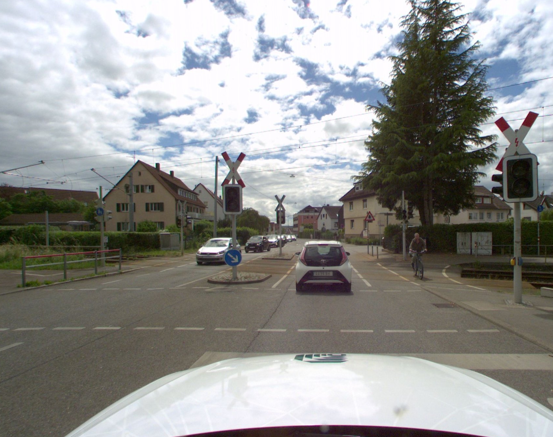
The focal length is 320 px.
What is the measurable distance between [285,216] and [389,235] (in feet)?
25.8

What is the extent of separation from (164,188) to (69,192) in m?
38.3

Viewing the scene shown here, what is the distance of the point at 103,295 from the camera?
912cm

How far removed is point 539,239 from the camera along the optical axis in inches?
651

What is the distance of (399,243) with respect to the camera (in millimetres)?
21013

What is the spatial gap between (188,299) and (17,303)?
415 cm

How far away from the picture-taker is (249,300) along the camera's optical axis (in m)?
7.61

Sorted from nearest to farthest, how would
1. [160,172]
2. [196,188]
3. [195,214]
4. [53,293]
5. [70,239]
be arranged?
[53,293]
[70,239]
[195,214]
[160,172]
[196,188]

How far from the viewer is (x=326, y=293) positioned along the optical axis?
8540 mm

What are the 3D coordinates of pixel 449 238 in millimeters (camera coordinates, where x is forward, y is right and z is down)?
(19253, 11250, 1259)

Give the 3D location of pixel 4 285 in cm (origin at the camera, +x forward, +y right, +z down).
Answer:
(1157, -884, 222)

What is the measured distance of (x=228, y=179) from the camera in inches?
437

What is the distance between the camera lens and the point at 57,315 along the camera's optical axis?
688 cm

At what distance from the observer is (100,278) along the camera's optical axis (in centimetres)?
1387

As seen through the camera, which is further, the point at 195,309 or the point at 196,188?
the point at 196,188

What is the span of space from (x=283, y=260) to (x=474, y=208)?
13.1m

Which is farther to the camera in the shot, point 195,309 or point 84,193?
point 84,193

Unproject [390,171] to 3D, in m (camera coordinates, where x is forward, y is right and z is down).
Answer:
(19.09, 7.12, -2.89)

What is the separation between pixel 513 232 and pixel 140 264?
71.7ft

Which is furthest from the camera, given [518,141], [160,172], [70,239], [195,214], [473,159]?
[160,172]

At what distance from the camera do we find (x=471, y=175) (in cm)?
1888

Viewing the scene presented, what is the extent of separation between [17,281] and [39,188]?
73.2 m
